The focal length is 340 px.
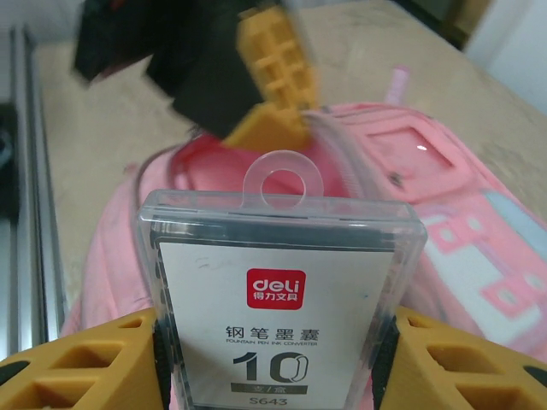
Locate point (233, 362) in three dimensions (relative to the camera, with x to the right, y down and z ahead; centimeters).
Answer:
(-0.9, 3.9, 8.3)

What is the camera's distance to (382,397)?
0.086 metres

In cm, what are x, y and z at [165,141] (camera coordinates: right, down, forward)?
(-13.9, -8.1, 44.1)

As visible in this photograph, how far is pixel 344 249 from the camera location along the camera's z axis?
6.6 centimetres

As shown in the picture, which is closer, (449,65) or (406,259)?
(406,259)

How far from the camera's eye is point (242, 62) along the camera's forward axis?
0.443ft

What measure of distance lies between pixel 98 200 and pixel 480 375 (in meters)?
0.396

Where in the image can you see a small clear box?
(282, 224)

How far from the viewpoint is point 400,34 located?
2.168ft

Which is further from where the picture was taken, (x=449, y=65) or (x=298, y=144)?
(x=449, y=65)

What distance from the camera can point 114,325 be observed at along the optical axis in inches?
3.10

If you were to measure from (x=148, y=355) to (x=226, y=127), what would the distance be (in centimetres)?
11.1

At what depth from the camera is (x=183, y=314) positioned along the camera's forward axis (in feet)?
0.248

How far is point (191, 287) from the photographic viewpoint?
0.235 ft

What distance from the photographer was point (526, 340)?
22.1 cm

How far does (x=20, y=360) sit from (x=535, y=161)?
58.4 cm

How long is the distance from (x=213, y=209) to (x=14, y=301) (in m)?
0.340

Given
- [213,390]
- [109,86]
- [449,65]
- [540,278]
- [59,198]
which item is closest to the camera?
[213,390]
